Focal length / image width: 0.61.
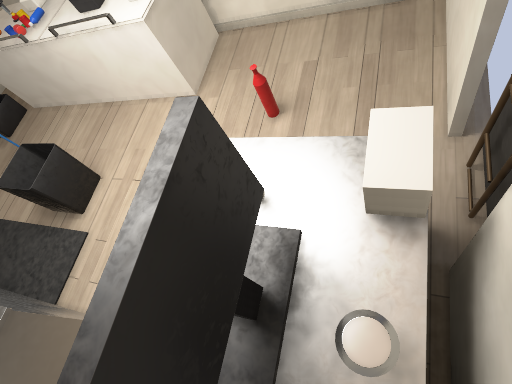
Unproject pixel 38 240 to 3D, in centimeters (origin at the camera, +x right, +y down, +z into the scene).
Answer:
(-206.5, 46.0, 299.9)

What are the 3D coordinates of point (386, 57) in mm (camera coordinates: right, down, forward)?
(1070, -1103, 2590)

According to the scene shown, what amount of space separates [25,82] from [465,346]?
15.528 feet

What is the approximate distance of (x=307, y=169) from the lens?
1.374 metres

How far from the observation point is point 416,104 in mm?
2301

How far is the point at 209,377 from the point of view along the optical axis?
846mm

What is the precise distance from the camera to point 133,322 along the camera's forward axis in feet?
1.906

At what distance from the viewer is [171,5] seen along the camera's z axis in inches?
109.96

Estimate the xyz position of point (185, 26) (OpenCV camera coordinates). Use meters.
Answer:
(-0.667, -1.565, 2.988)

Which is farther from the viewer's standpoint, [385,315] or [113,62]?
[113,62]

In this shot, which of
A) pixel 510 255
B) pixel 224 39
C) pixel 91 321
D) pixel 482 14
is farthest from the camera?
pixel 224 39

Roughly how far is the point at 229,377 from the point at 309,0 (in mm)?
3211

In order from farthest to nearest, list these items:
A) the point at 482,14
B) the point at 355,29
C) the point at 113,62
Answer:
the point at 113,62, the point at 355,29, the point at 482,14

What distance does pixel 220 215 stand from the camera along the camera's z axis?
0.852 metres

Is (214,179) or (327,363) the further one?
(327,363)

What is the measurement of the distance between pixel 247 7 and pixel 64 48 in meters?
1.835

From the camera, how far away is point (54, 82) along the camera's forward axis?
3585 millimetres

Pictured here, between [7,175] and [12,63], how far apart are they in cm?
148.3

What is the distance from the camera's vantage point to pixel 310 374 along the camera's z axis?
1.026 metres

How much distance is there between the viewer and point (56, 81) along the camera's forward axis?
11.671 feet

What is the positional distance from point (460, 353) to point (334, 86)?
203.9 cm

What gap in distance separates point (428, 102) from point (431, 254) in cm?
112.4
